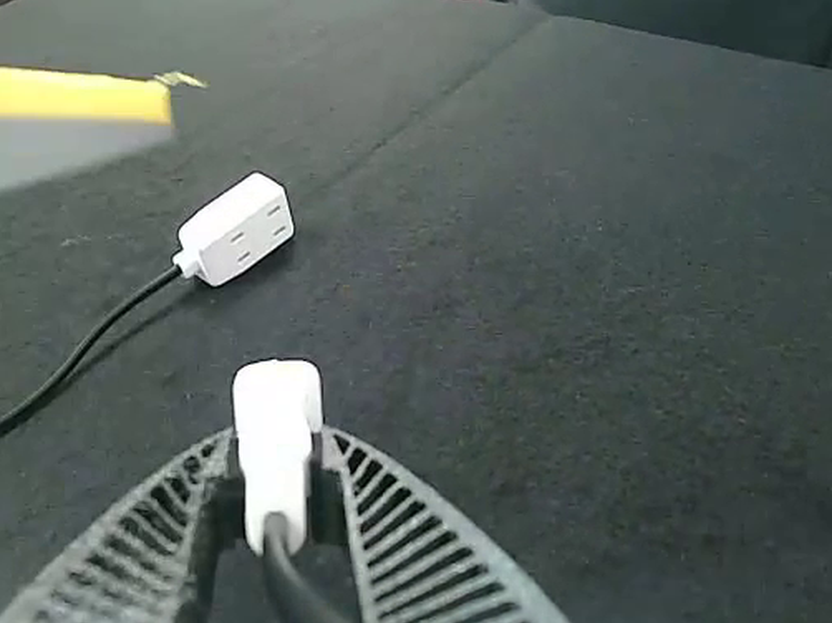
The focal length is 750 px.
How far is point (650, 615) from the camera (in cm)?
21.4
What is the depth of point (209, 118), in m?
0.444
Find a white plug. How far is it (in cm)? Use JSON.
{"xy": [247, 222], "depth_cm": 33.2}
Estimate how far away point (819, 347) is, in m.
0.270
